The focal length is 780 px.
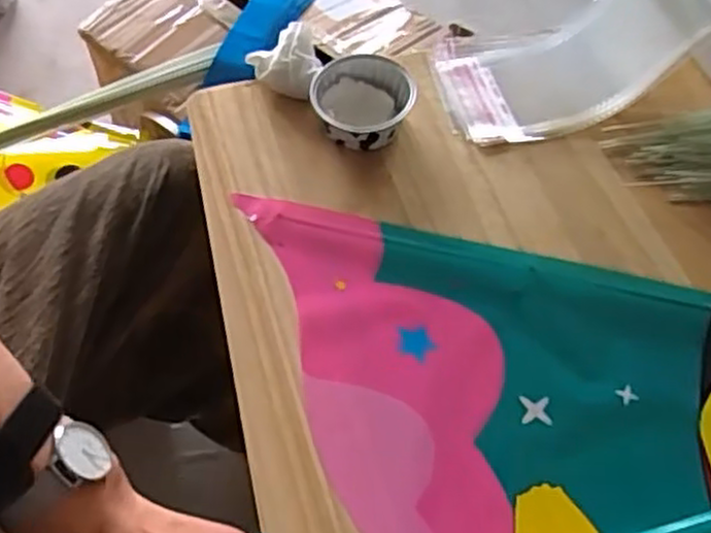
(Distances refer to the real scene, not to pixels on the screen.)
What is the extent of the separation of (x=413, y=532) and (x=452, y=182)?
0.269m

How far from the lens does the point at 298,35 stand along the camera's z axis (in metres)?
0.653

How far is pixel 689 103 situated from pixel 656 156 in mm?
82

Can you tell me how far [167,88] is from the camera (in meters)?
0.926

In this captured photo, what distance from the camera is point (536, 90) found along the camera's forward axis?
2.186 ft

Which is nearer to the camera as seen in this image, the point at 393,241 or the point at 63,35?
the point at 393,241

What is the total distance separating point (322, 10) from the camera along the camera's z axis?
3.335ft

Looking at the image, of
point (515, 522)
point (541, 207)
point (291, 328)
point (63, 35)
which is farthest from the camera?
point (63, 35)

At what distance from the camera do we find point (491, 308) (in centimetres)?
55.6

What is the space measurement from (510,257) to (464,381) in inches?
4.12

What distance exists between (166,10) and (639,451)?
2.569ft

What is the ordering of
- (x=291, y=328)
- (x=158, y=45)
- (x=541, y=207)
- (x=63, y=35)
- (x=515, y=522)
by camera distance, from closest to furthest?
(x=515, y=522)
(x=291, y=328)
(x=541, y=207)
(x=158, y=45)
(x=63, y=35)

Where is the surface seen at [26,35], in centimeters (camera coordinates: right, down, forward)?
(-65.4, -45.9, 148.0)

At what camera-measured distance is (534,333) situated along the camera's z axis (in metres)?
0.547

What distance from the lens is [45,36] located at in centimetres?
148.5

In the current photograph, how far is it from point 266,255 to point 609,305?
24.3 centimetres

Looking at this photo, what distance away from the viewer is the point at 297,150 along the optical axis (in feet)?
2.091

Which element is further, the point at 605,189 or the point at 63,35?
the point at 63,35

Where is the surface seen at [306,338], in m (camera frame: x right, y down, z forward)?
(-0.035, 0.050, 0.543)

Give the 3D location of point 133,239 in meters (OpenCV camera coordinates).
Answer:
(-0.178, -0.021, 0.611)

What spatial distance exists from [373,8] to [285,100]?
45.8cm

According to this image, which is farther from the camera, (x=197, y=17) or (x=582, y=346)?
(x=197, y=17)

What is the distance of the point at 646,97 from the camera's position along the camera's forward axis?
663 millimetres
